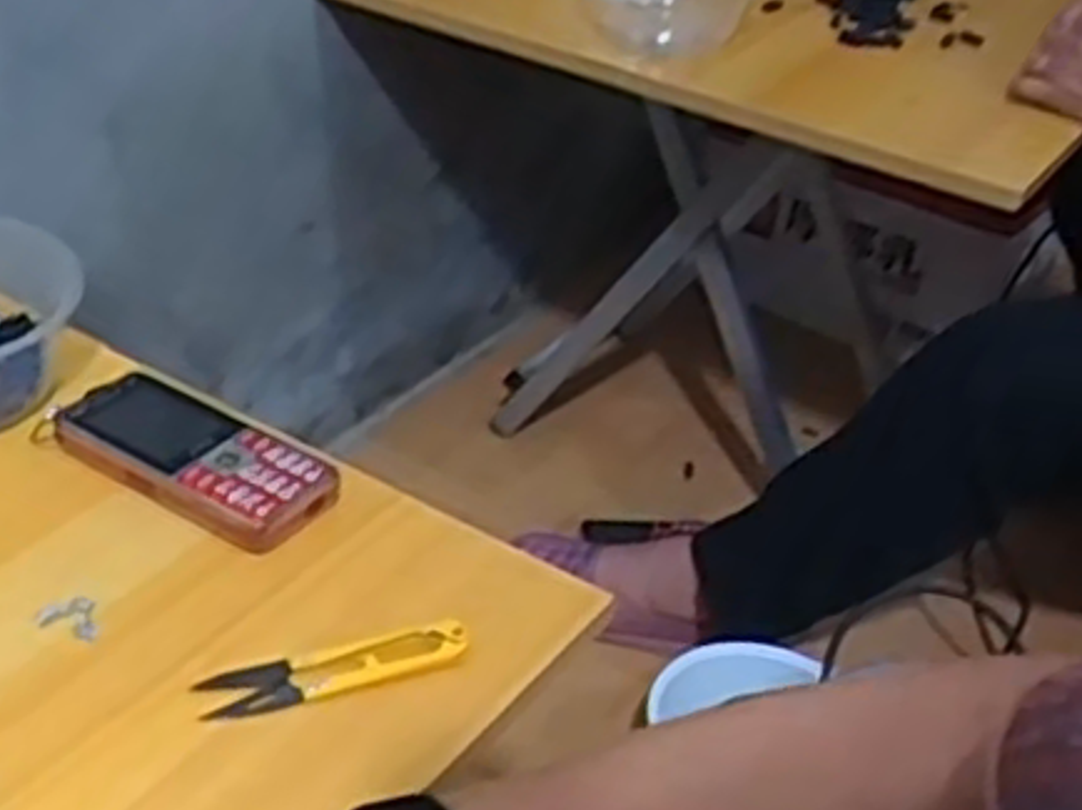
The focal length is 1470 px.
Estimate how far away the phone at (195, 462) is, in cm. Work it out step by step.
Opposite edges: (76, 400), (313, 517)
True size across the line of sight ≈ 11.8 cm
Size in pixels = √((313 - 76)² + (517 - 400)²) = 264 px
Depth = focal length × true size / size in pixels = 1470 × 11.8 / 264 = 65.7 cm
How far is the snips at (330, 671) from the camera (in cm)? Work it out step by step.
Opposite edges: (195, 692), (466, 630)
True size across the line of sight ≈ 10.6 cm
Size in pixels = √((466 - 195)² + (692 - 630)²) = 278 px
Depth = focal length × true size / size in pixels = 1470 × 10.6 / 278 = 56.1 cm
